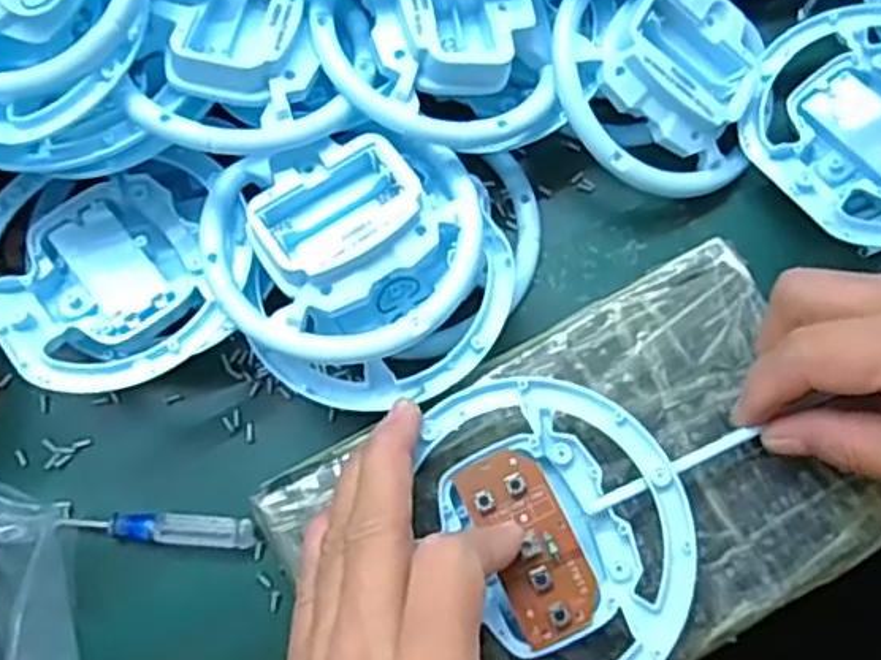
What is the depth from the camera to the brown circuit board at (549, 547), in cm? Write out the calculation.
Edge pixels: (487, 455), (571, 637)
Actual size across the view ≈ 6.7 cm
Apparent size = √((571 − 487)² + (637 − 455)²) = 200 px
Focal length ≈ 890 px
Depth = focal length × actual size ÷ apparent size = 890 × 6.7 ÷ 200 = 29.8 cm
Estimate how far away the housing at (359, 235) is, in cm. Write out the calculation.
Edge pixels: (199, 241), (484, 241)
Actual size across the view ≈ 10.6 cm
Apparent size = 484 − 199 = 285 px
Depth = focal length × actual size ÷ apparent size = 890 × 10.6 ÷ 285 = 33.1 cm
